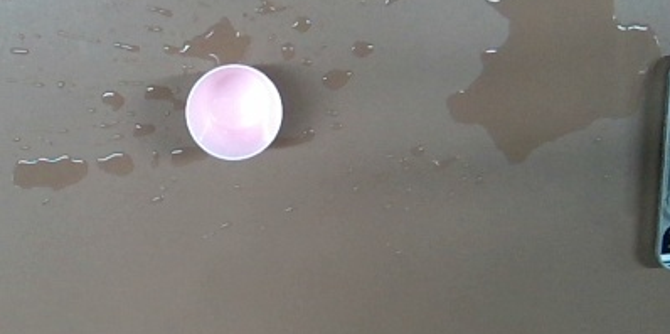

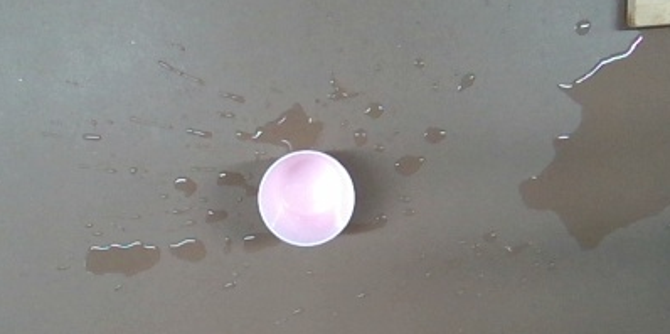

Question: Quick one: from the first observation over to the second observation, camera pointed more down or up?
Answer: Up

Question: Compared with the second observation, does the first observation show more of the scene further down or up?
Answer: Down

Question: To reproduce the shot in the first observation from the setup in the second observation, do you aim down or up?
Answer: Down

